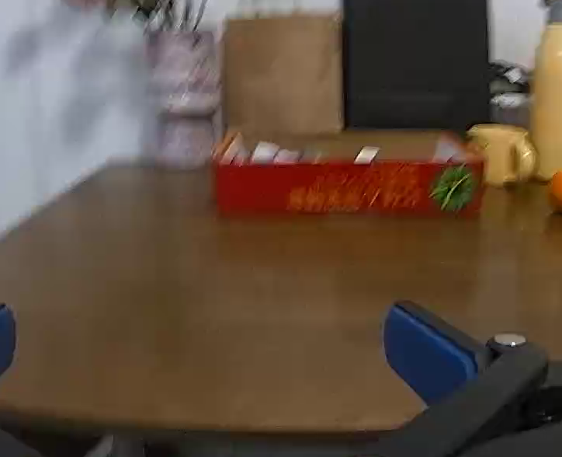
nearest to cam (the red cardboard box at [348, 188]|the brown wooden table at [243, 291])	The brown wooden table.
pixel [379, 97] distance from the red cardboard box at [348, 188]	33 cm.
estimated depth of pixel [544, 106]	85 cm.
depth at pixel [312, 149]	90 cm.
